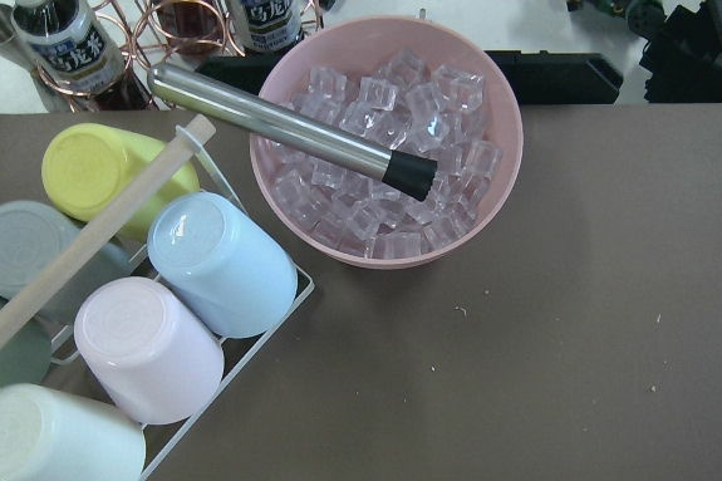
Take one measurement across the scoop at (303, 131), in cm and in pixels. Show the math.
True size ≈ 20.2 cm
Edge pixels: (149, 71), (431, 182)
Size in the image = √((431 − 149)² + (182 − 71)²) = 303 px
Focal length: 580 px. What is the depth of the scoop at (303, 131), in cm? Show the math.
Distance from the camera = focal length × true size ÷ size in the image = 580 × 20.2 ÷ 303 = 38.7 cm
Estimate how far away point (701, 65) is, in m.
0.56
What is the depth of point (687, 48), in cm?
57.3
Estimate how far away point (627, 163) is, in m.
0.53
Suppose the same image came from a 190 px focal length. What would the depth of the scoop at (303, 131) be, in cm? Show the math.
Distance from the camera = focal length × true size ÷ size in the image = 190 × 20.2 ÷ 303 = 12.7 cm
